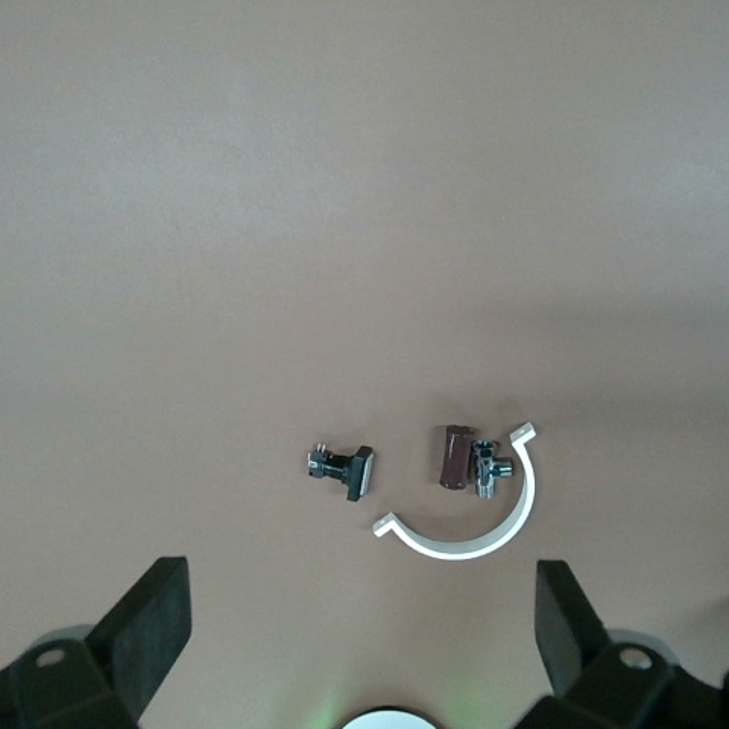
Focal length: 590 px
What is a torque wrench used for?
It is used to tighten nuts and bolts to a set amount of turning force.
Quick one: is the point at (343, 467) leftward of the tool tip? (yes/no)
yes
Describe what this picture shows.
A few small items, including a white curved piece, a dark brown cylinder, a shiny metal fitting and a black part, lie on a plain beige surface in front of two black gripper fingers.
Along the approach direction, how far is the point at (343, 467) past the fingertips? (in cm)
around 43.7 centimeters
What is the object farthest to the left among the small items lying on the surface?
It is a small black part with a wide flat end and metal bits at the other end.
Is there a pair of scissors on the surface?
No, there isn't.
